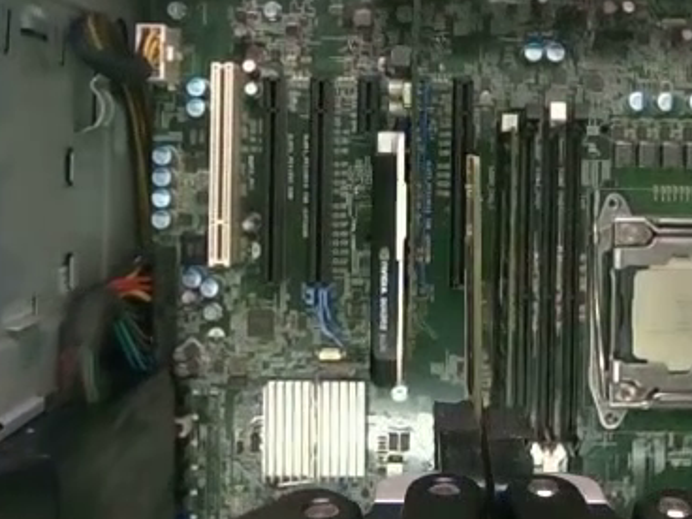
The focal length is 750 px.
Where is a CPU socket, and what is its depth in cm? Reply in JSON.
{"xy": [679, 339], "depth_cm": 32.1}
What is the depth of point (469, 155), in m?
0.325
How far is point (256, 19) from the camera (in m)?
0.328
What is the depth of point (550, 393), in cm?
32.6
